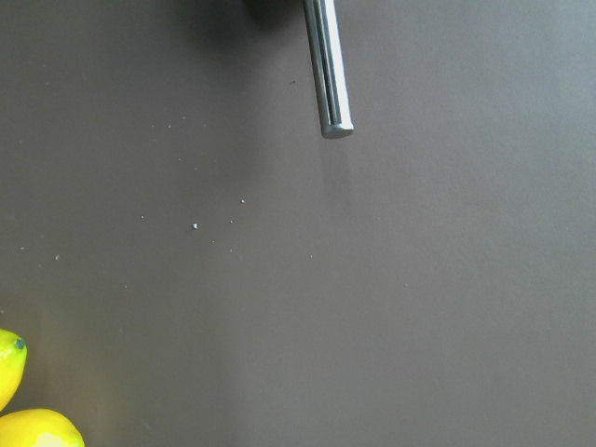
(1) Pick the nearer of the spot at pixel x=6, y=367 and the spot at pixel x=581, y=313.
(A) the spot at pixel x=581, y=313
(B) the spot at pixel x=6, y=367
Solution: (B) the spot at pixel x=6, y=367
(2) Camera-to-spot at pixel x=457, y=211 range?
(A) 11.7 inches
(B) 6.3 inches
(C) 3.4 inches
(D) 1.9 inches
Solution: (A) 11.7 inches
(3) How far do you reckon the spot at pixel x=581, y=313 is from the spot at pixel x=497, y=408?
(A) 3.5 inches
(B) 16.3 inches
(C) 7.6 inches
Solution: (A) 3.5 inches
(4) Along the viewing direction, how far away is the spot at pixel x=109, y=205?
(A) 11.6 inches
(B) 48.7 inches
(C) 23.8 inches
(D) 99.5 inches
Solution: (A) 11.6 inches
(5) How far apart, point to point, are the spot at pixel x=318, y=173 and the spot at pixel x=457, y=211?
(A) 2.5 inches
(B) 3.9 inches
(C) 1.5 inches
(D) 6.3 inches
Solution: (B) 3.9 inches
